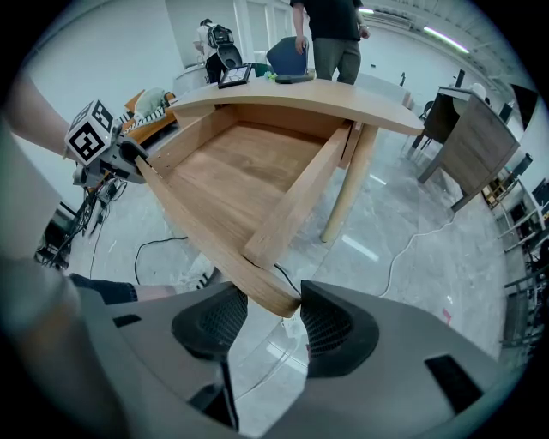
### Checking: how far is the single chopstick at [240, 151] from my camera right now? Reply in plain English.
I'd need a view that shows the single chopstick, and this one doesn't.

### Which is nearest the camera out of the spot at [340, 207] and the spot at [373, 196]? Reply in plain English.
The spot at [340, 207] is nearer.

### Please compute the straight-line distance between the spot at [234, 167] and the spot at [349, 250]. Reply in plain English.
That's roughly 50.6 centimeters.

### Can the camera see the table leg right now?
Yep

